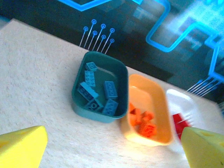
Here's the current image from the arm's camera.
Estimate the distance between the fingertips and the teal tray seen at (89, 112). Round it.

about 25 cm

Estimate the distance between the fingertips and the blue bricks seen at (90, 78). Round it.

about 37 cm

